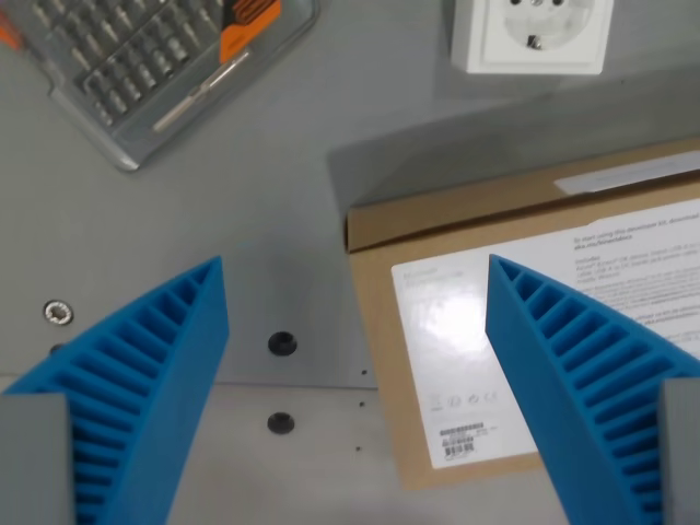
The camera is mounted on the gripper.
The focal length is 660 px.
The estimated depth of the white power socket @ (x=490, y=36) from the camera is 11.4in.
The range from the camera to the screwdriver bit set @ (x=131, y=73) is 12.8in.
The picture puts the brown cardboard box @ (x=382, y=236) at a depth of 12.8in.
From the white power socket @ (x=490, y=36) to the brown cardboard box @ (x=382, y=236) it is 4.0in.
